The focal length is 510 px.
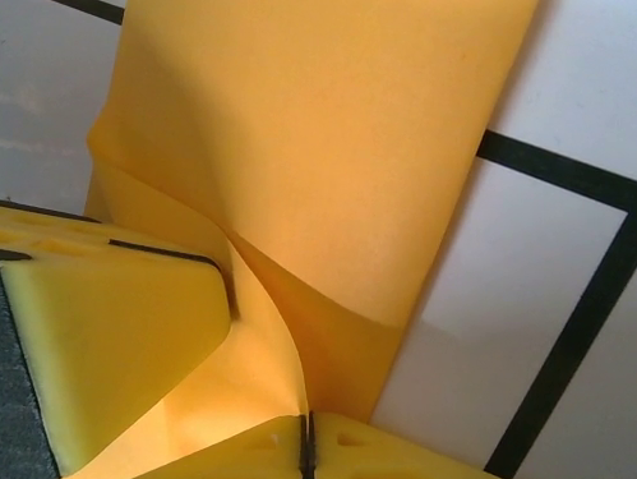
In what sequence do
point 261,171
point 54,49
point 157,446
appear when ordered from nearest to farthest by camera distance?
point 261,171, point 157,446, point 54,49

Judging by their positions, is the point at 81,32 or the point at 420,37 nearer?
the point at 420,37

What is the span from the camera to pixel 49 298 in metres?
0.07

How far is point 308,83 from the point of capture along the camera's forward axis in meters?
0.09

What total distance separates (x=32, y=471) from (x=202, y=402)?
0.04 m

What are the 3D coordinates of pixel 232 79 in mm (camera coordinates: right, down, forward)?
(-16, -30, 96)

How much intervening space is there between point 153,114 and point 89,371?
2.36 inches

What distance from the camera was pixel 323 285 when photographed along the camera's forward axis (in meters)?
0.09

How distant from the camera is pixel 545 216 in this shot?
0.231 ft

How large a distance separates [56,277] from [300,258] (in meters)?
0.04

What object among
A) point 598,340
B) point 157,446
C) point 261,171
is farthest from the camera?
point 157,446

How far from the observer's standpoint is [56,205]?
0.473 feet

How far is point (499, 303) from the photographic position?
0.244 ft

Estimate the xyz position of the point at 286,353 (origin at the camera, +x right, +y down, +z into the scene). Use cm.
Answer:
(-0.6, 2.1, 9.2)

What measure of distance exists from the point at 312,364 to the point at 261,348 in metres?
0.01

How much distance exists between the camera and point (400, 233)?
0.08 meters

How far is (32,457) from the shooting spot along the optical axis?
73 millimetres

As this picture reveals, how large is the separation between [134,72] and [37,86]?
0.05 meters

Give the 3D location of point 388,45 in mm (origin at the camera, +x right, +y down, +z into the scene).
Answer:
(11, -30, 79)

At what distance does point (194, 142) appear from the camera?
0.10 m

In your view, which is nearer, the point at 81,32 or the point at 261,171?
the point at 261,171

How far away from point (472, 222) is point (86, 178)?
105 millimetres

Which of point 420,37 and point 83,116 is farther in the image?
point 83,116
